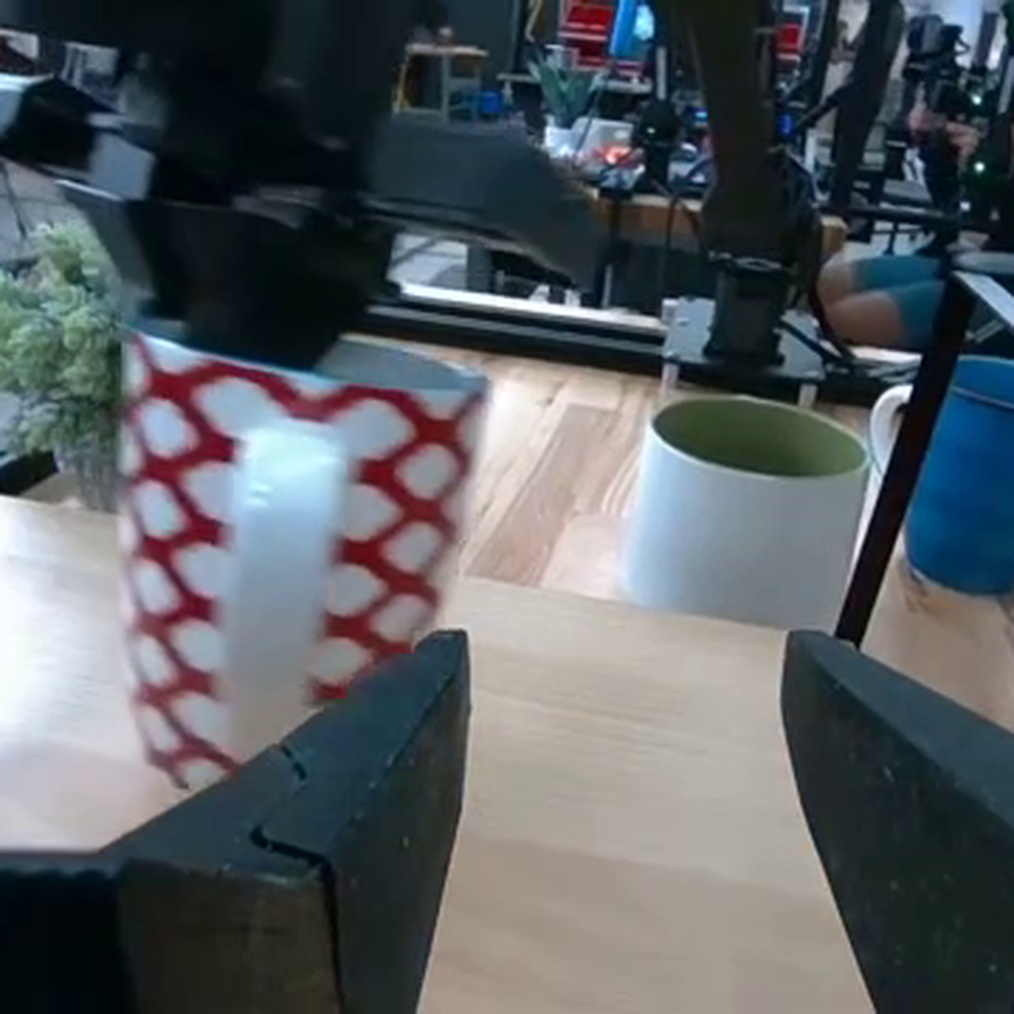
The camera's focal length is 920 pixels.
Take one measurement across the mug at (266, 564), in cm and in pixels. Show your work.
True size ≈ 6.8 cm
Opposite edges: (126, 558), (449, 572)
Apparent size = √((449 - 126)² + (572 - 558)²) = 323 px
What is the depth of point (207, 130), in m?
0.20
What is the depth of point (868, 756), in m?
0.08
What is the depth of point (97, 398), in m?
0.38
